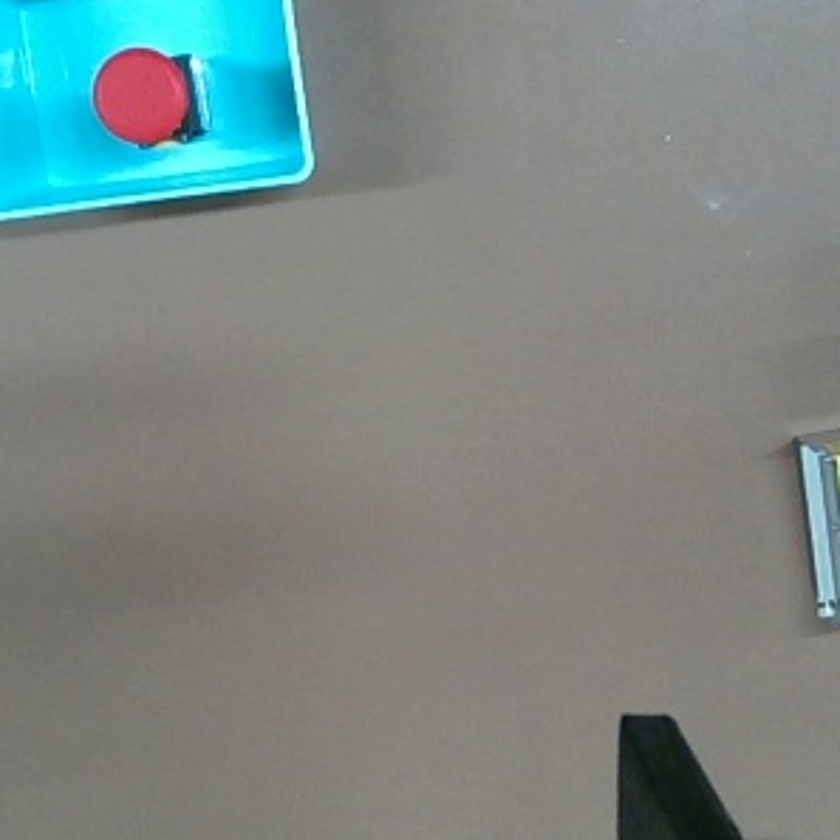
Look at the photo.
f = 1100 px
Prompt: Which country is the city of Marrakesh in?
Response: Morocco

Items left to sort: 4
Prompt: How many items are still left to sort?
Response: 4 items

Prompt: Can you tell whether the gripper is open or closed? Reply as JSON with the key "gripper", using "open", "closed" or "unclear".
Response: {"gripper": "unclear"}

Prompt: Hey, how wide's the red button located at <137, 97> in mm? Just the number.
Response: 39

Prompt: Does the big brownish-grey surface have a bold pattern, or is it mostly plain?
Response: It is mostly plain, with a few small pale specks and smudges.

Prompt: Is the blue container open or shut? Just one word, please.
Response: Open

